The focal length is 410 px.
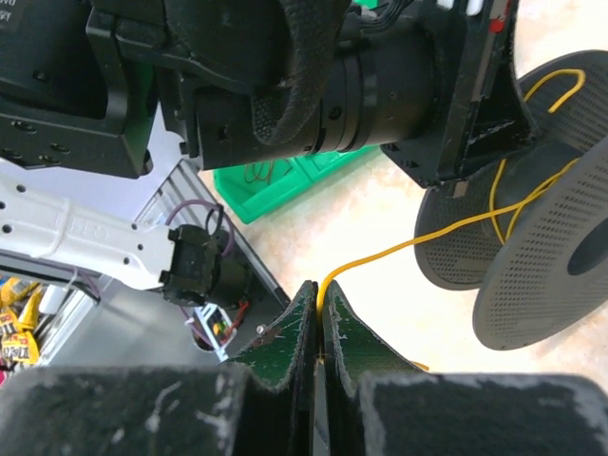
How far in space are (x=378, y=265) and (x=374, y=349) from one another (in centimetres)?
39.5

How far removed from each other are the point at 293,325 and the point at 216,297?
0.451 metres

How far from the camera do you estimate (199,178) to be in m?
0.734

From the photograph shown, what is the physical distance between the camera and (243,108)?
0.155 m

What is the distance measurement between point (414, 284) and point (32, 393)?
1.412ft

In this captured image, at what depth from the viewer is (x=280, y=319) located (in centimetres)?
10.5

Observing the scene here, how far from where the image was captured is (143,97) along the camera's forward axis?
0.516 ft

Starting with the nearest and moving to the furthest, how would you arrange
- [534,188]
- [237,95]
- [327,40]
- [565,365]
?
[327,40], [237,95], [534,188], [565,365]

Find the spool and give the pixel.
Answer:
[585,237]

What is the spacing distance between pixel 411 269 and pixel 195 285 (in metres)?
0.243

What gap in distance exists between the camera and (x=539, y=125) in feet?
0.815

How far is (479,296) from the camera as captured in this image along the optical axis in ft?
0.736

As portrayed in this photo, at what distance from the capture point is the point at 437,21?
16.8 centimetres

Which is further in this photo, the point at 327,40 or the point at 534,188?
the point at 534,188

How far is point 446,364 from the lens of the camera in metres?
0.392

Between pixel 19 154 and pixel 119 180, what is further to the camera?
pixel 119 180

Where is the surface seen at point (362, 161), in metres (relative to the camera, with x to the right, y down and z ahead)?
(0.077, -0.087, 0.531)

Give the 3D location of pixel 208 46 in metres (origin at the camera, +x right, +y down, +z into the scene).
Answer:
(-0.027, -0.051, 0.117)
